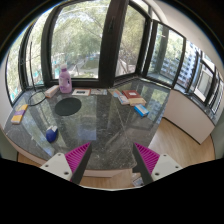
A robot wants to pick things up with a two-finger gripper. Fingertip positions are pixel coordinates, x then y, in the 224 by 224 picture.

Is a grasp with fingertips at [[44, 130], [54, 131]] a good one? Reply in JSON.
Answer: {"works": false, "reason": "finger_hits_object"}

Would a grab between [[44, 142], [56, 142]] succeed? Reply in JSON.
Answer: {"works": false, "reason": "slips"}

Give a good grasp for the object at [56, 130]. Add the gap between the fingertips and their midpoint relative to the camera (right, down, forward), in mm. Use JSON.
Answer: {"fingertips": [[45, 138], [58, 133]], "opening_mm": 89, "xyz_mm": [-334, 134, 384]}

